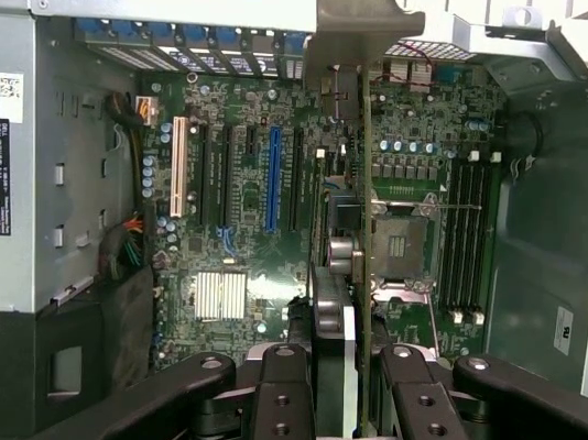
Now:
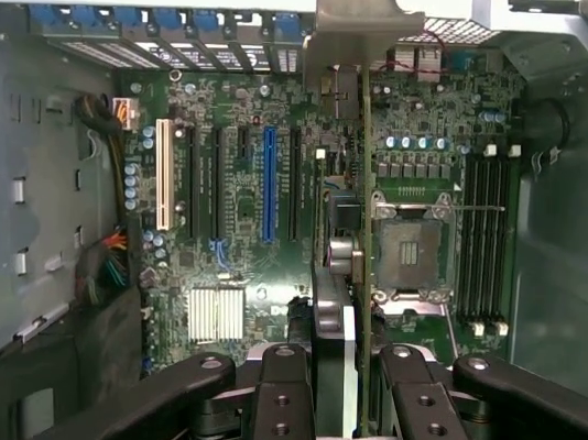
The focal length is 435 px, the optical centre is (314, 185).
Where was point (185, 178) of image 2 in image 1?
[197, 171]
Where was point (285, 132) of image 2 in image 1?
[289, 132]
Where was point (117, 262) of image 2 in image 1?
[134, 244]
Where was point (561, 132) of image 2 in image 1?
[535, 142]
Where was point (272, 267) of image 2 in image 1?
[272, 254]
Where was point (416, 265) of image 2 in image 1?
[403, 257]
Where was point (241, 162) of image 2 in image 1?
[248, 158]
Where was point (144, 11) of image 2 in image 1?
[174, 24]
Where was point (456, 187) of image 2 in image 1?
[442, 188]
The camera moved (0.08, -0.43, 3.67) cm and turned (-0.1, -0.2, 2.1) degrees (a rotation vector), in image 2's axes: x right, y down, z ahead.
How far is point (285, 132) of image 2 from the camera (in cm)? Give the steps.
Match in image 1: (289, 132)
Lens distortion: small
Without the rotation = (289, 132) rotated by (0.1, 0.2, -2.1) degrees = (289, 132)
Disparity in x = 289 − 285 = 4 px, too small to triangulate
Depth by eye ≈ 34.6 cm
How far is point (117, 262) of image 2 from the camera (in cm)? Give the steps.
Match in image 1: (134, 244)
Lens distortion: small
Without the rotation = (134, 244) rotated by (0.1, 0.2, -2.1) degrees = (138, 250)
Disparity in x = 138 − 117 = 21 px
Pixels from centre = 138 − 314 = -176 px
Depth = (focal length × move right − pixels from centre × move ahead) ÷ disparity = (435 × 0.08 − (-176) × 3.67) ÷ 21 = (34.8 − (-645.92)) ÷ 21 = 680.72 ÷ 21 = 32.4 cm
